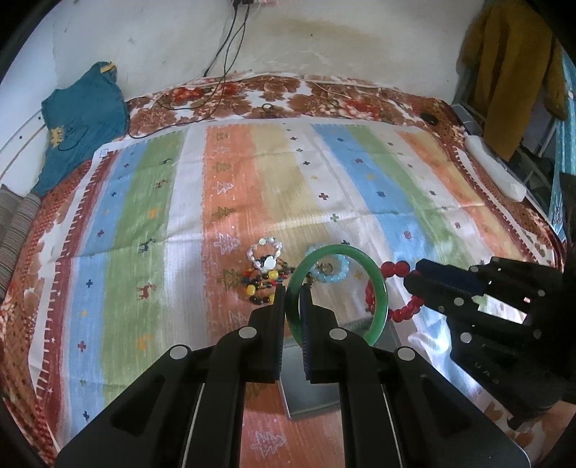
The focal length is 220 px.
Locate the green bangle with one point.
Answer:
(378, 287)

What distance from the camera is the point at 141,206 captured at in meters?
0.369

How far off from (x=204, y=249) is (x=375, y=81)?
107.2 centimetres

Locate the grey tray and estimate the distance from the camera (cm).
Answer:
(309, 396), 22.2 cm

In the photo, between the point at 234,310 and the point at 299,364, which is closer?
the point at 299,364

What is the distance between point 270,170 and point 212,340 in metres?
0.358

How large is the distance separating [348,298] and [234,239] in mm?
203

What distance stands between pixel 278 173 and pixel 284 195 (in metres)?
0.069

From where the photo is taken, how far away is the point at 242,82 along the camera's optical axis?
28.26 inches

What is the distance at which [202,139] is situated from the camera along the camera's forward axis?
51.5 centimetres

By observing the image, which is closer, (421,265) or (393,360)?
(393,360)

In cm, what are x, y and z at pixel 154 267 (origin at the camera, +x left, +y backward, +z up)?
(21.8, -30.0, -4.7)

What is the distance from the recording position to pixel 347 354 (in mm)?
67

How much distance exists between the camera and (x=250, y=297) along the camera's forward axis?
0.299 m

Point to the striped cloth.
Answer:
(144, 201)

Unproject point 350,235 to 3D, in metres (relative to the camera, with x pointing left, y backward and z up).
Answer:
(-0.102, -0.379, 0.004)

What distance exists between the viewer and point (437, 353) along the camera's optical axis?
252 mm

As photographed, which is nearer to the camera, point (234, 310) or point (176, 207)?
point (234, 310)

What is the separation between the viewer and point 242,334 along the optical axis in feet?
0.255

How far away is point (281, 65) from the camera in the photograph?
0.729 metres
